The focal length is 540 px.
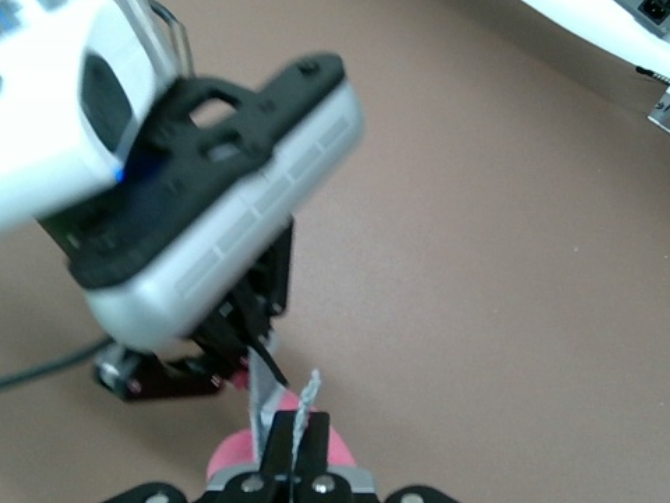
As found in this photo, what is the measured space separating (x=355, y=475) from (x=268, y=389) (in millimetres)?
106

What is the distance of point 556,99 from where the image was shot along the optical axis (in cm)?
57.1

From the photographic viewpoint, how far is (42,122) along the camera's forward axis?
0.134 m

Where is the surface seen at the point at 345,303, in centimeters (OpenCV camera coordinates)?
(1.0, 4.9, 50.9)

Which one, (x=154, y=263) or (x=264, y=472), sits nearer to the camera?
(x=264, y=472)

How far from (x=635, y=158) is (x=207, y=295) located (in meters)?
0.537

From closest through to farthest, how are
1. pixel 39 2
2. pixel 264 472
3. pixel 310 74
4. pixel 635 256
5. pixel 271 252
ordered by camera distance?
pixel 264 472
pixel 39 2
pixel 310 74
pixel 271 252
pixel 635 256

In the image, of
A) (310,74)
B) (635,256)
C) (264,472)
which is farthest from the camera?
(635,256)

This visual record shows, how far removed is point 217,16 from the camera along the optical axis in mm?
590

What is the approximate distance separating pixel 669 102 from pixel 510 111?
6.66 inches

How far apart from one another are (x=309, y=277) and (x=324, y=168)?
33.3 cm

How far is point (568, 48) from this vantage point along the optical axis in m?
0.589

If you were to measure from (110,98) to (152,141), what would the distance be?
21 millimetres

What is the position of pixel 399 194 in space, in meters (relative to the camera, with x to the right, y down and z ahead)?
(0.065, -0.057, 0.539)

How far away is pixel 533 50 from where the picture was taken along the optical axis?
0.587 m

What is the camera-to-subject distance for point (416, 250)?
0.524 metres

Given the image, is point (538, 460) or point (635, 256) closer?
point (538, 460)

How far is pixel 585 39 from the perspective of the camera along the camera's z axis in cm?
59.4

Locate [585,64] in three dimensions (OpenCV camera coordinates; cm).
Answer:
(27.4, -20.4, 58.4)

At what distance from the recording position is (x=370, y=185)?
1.776 feet

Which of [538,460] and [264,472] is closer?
[264,472]

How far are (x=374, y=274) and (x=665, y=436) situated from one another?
0.986ft

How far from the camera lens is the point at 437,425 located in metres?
0.482
